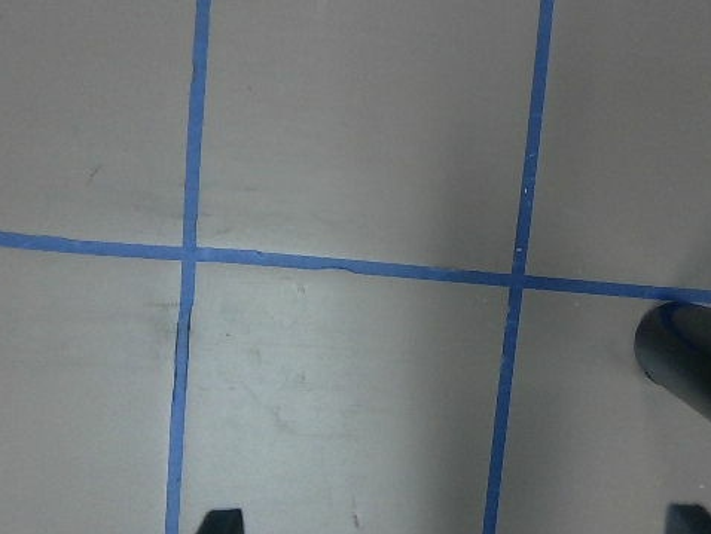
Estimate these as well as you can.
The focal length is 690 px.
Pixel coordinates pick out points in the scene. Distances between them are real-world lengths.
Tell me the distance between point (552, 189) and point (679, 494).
Just about 10.2 inches.
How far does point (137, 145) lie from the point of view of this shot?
Estimated at 19.7 inches.
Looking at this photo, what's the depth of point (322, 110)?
Estimated at 19.5 inches.
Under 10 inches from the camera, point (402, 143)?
nope
